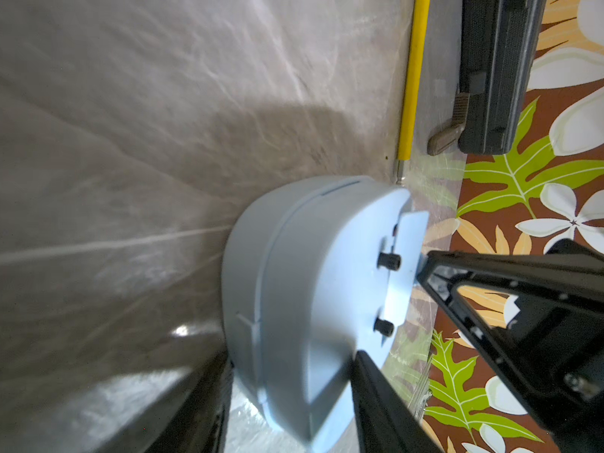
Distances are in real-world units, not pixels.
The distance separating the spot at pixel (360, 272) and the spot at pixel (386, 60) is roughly 138 millimeters.
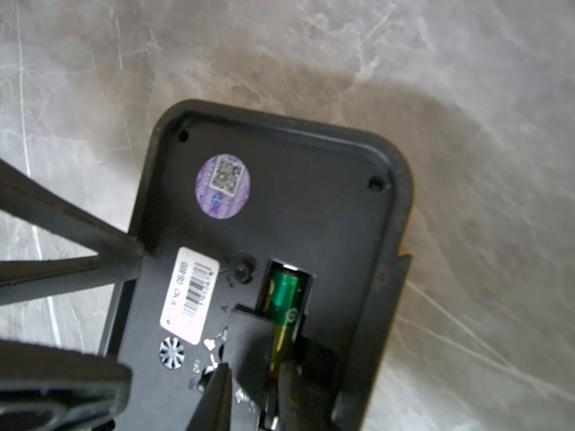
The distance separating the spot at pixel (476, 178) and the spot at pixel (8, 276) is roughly 180 millimeters.
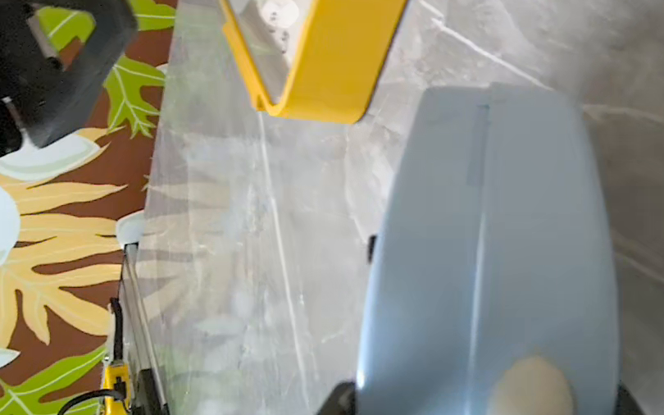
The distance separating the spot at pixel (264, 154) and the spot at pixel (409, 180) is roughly 315 millimeters.
